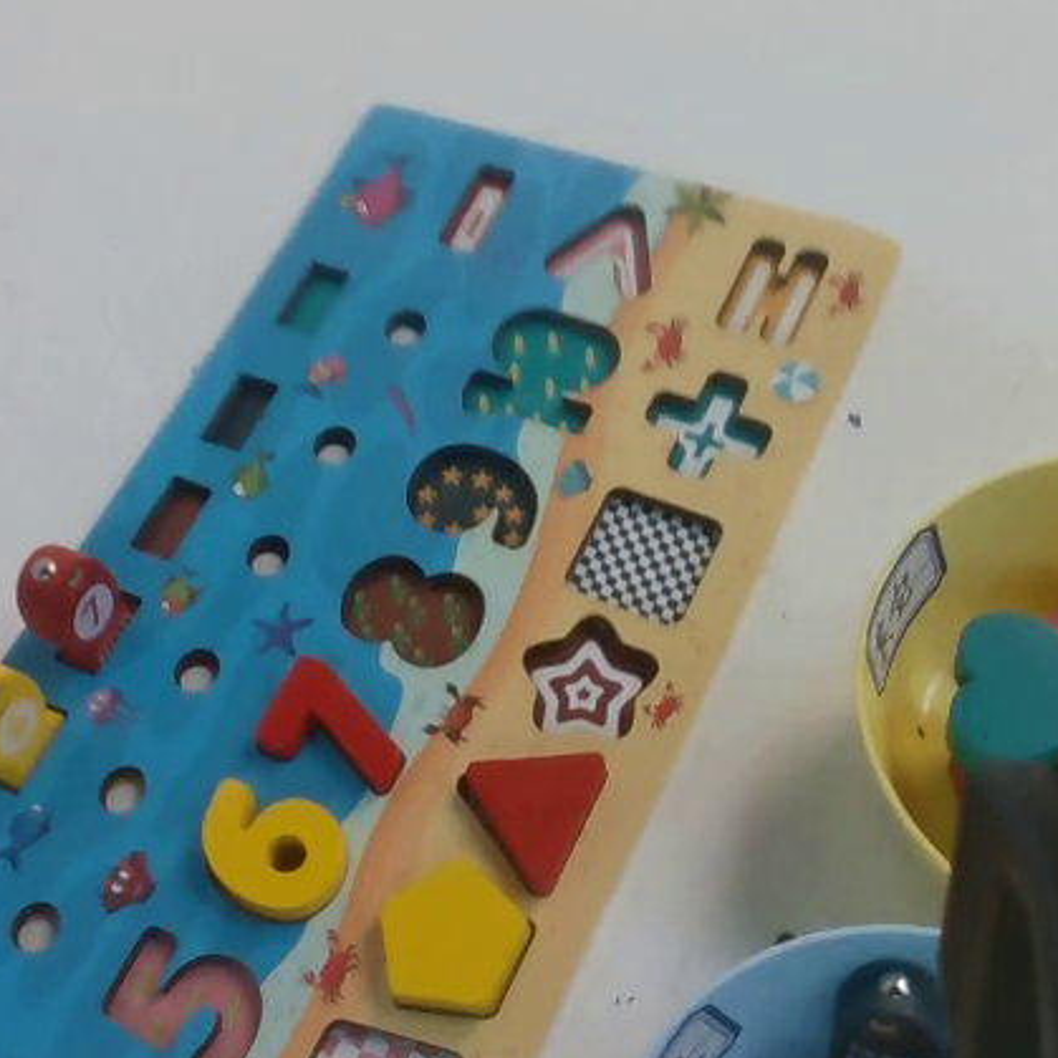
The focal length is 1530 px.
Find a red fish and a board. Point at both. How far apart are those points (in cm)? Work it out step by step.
Red fish: pixel (77, 604), depth: about 39.8 cm
Board: pixel (374, 258), depth: about 48.2 cm
Gap across the image: about 12.7 cm
Depth gap = 48.2 - 39.8 = 8.4 cm
Straight-line distance = sqrt(gap across the image^2 + depth gap^2) = sqrt(12.7^2 + 8.4^2) = 15.2 cm
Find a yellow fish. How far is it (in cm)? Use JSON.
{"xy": [1, 715], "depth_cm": 38.4}
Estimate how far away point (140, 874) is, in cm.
38.2
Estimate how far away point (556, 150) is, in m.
0.495
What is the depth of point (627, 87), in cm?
50.6
